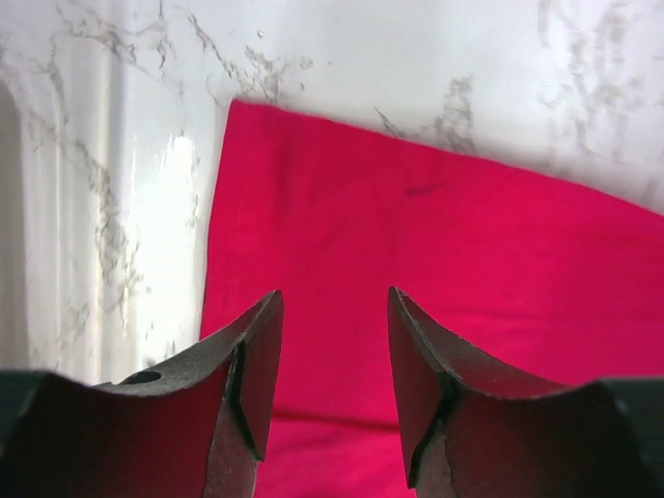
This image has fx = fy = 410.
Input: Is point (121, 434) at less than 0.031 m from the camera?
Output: no
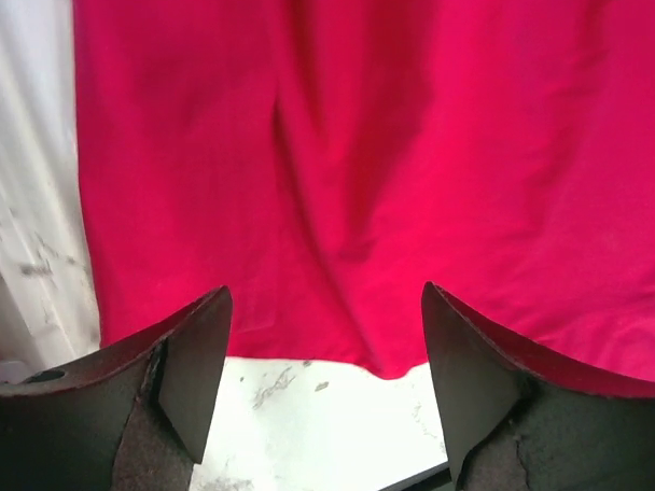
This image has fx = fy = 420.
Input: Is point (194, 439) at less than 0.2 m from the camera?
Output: yes
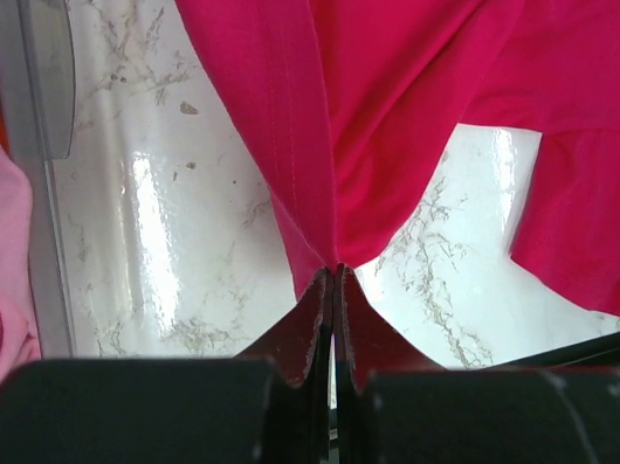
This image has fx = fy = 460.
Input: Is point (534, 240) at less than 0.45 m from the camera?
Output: yes
